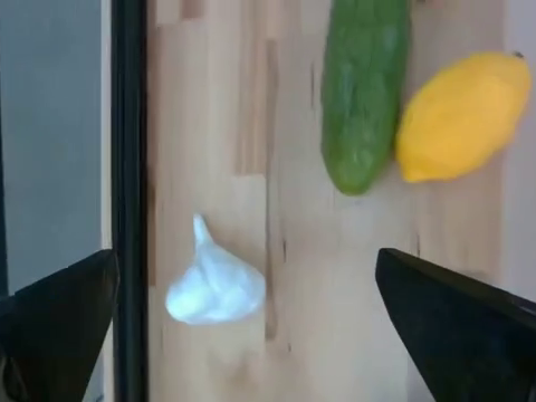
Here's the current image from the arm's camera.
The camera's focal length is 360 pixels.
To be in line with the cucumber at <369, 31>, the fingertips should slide 0.068 metres right.
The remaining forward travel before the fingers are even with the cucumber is 0.106 metres.
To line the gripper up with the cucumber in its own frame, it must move 0.076 metres up.
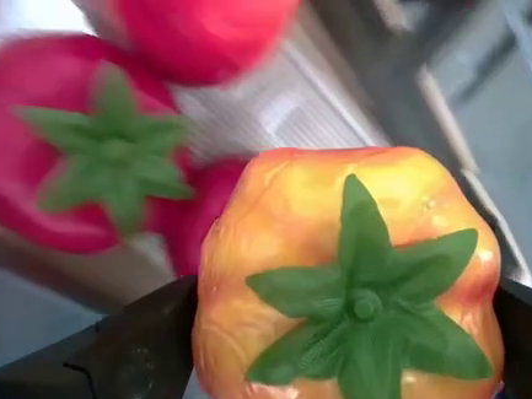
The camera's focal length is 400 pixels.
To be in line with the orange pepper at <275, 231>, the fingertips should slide 0.016 metres left.
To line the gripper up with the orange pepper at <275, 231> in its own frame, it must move 0.024 metres up.
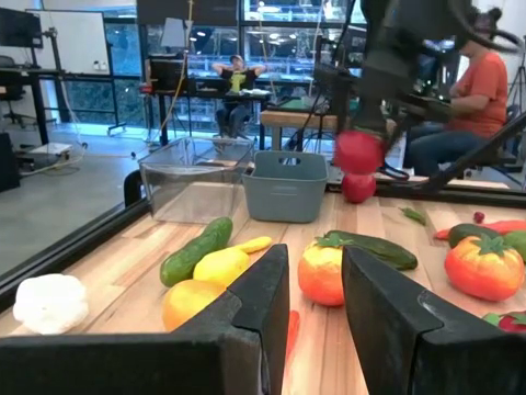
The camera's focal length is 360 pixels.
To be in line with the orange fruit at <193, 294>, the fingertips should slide 0.090 metres left.
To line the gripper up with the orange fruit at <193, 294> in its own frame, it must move 0.130 metres down.
